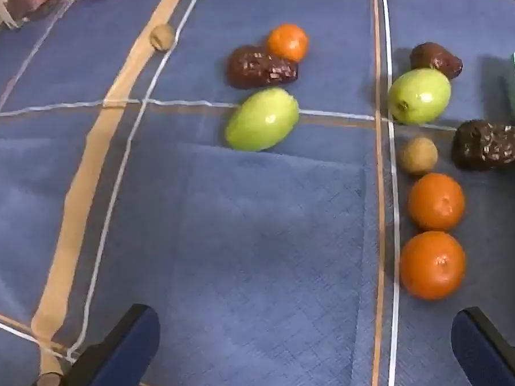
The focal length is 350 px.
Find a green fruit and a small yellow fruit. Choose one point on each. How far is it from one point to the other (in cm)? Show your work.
Green fruit: pixel (266, 117), depth ≈ 22.6 cm
Small yellow fruit: pixel (419, 156), depth ≈ 21.3 cm
Gap in the image plane ≈ 10.1 cm
Depth gap = 22.6 − 21.3 = 1.3 cm
Total distance = √(gap in the image plane² + depth gap²) = √(10.1² + 1.3²) = 10.2 cm
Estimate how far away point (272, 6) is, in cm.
29.6
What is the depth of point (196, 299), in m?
0.204
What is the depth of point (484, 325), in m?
0.085
